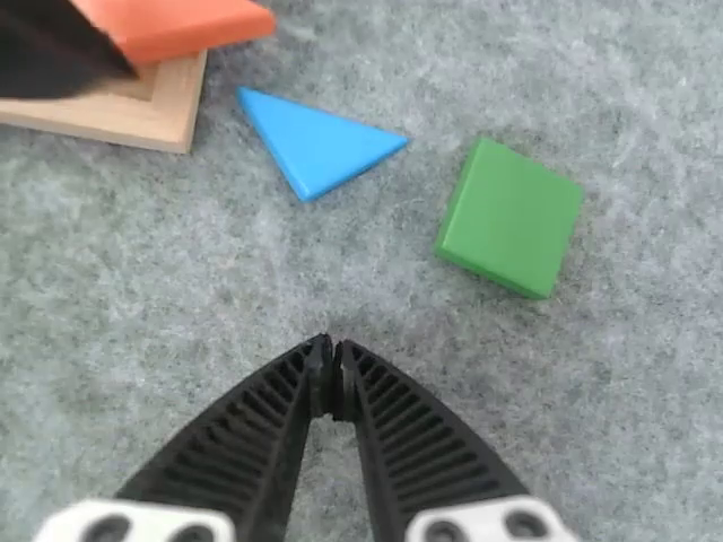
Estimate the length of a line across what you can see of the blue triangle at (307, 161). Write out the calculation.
True size ≈ 2.4 cm
Opposite edges: (297, 195), (324, 111)
Size in pixels = sqrt((324 - 297)^2 + (195 - 111)^2) = 88 px
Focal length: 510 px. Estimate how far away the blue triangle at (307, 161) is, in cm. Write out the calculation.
Depth = focal length * true size / size in pixels = 510 * 2.4 / 88 = 13.9 cm
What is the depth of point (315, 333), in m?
0.138
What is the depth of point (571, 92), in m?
0.163
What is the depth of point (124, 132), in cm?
12.6
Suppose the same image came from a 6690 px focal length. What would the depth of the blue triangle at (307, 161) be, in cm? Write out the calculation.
Depth = focal length * true size / size in pixels = 6690 * 2.4 / 88 = 182.5 cm
